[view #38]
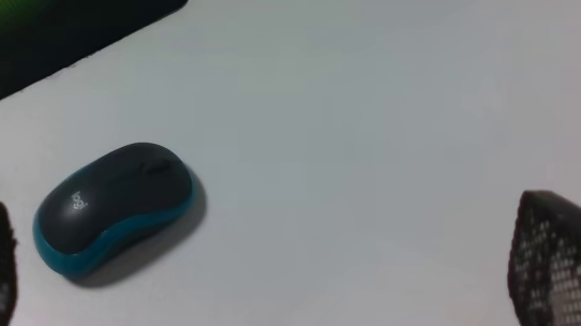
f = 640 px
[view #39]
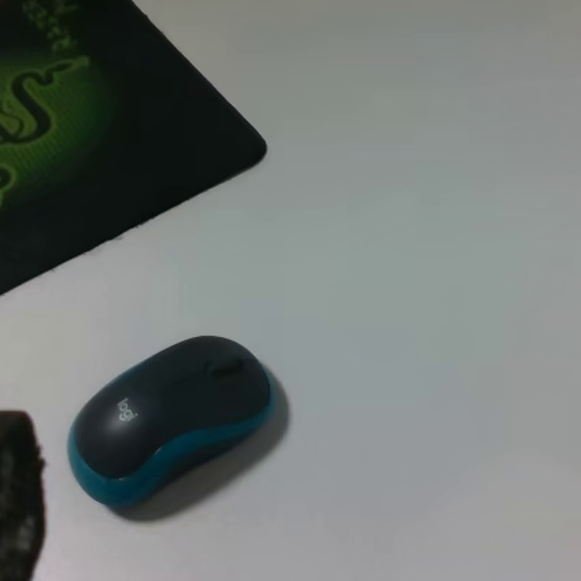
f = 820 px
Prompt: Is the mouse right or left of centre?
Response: left

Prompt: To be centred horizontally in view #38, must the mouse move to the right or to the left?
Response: right

